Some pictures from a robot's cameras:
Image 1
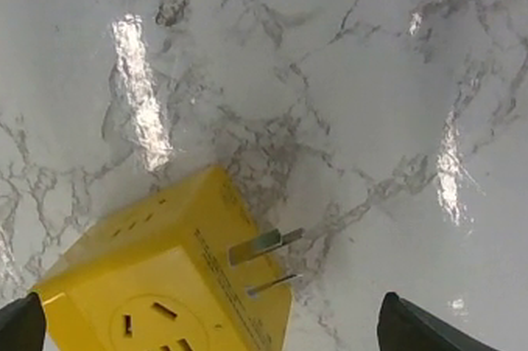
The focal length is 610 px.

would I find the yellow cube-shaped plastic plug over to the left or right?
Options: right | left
left
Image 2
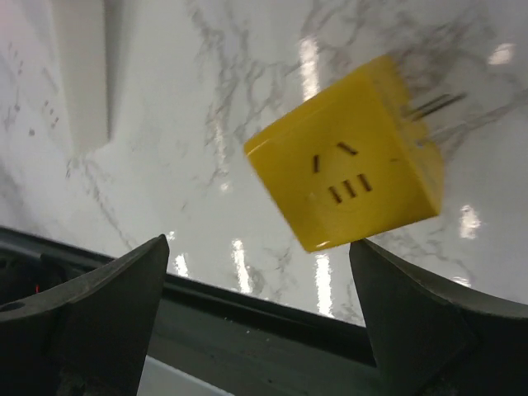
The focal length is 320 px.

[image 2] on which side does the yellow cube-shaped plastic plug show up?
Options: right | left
right
